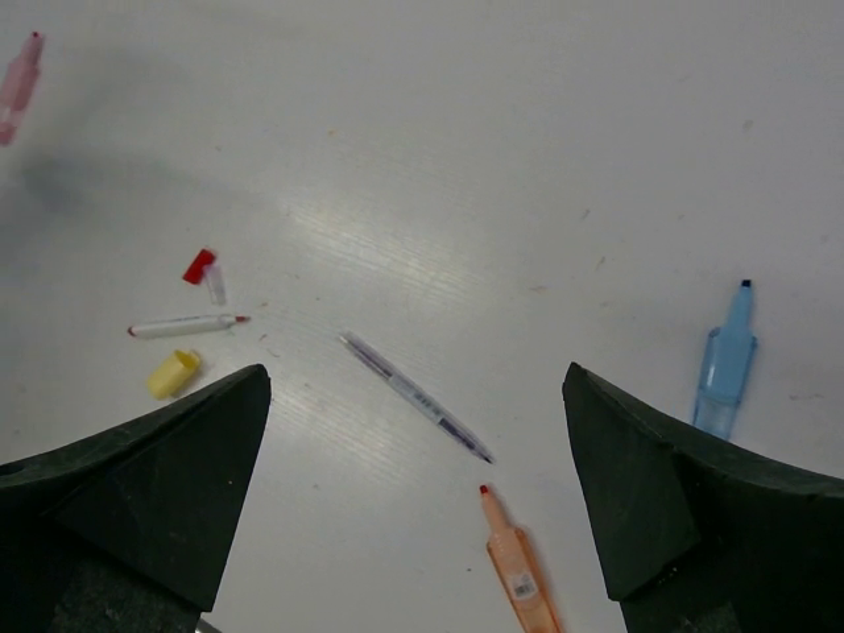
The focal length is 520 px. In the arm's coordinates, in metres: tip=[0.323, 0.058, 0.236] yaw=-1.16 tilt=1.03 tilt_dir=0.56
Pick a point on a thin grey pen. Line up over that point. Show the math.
Thin grey pen: pixel (402, 385)
Going straight down, the gripper lands at: (506, 381)
Gap right in the image: about -0.076 m
Gap up in the image: about -0.003 m
Image right, in the arm's axes = (cos(yaw), sin(yaw)) = (cos(-1.16), sin(-1.16)) = (0.399, -0.917)
Image up, in the arm's axes = (-sin(yaw), cos(yaw)) = (0.917, 0.399)
Move = gap right * image right + gap up * image up = -0.076 * (0.399, -0.917) + (-0.003) * (0.917, 0.399) = (-0.033, 0.068) m
Goal = tip + move = (0.323, 0.058) + (-0.033, 0.068) = (0.290, 0.126) m
Distance to move = sqrt((-0.033)^2 + 0.068^2) = 0.076 m
Lined up before the move (within 0.02 m)? 0.076 >= 0.02, so no
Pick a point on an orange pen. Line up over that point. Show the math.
Orange pen: pixel (508, 546)
Going straight down, the gripper lands at: (506, 381)
Gap right in the image: about 0.000 m
Gap up in the image: about -0.110 m
Image right, in the arm's axes = (cos(yaw), sin(yaw)) = (cos(-1.16), sin(-1.16)) = (0.399, -0.917)
Image up, in the arm's axes = (-sin(yaw), cos(yaw)) = (0.917, 0.399)
Move = gap right * image right + gap up * image up = 0.000 * (0.399, -0.917) + (-0.110) * (0.917, 0.399) = (-0.101, -0.044) m
Goal = tip + move = (0.323, 0.058) + (-0.101, -0.044) = (0.222, 0.014) m
Distance to move = sqrt((-0.101)^2 + (-0.044)^2) = 0.110 m
Lined up before the move (within 0.02 m)? 0.110 >= 0.02, so no
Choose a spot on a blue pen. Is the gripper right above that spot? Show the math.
Blue pen: pixel (731, 343)
Going straight down, the gripper lands at: (506, 381)
Gap right in the image: about 0.143 m
Gap up in the image: about 0.023 m
Image right, in the arm's axes = (cos(yaw), sin(yaw)) = (cos(-1.16), sin(-1.16)) = (0.399, -0.917)
Image up, in the arm's axes = (-sin(yaw), cos(yaw)) = (0.917, 0.399)
Move = gap right * image right + gap up * image up = 0.143 * (0.399, -0.917) + 0.023 * (0.917, 0.399) = (0.078, -0.122) m
Goal = tip + move = (0.323, 0.058) + (0.078, -0.122) = (0.401, -0.064) m
Distance to move = sqrt(0.078^2 + (-0.122)^2) = 0.145 m
Lined up (within 0.02 m)? 0.145 >= 0.02, so no
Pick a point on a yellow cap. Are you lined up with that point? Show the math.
Yellow cap: pixel (174, 372)
Going straight down, the gripper lands at: (506, 381)
Gap right in the image: about -0.265 m
Gap up in the image: about 0.007 m
Image right, in the arm's axes = (cos(yaw), sin(yaw)) = (cos(-1.16), sin(-1.16)) = (0.399, -0.917)
Image up, in the arm's axes = (-sin(yaw), cos(yaw)) = (0.917, 0.399)
Move = gap right * image right + gap up * image up = -0.265 * (0.399, -0.917) + 0.007 * (0.917, 0.399) = (-0.099, 0.246) m
Goal = tip + move = (0.323, 0.058) + (-0.099, 0.246) = (0.224, 0.304) m
Distance to move = sqrt((-0.099)^2 + 0.246^2) = 0.265 m
Lined up (within 0.02 m)? 0.265 >= 0.02, so no
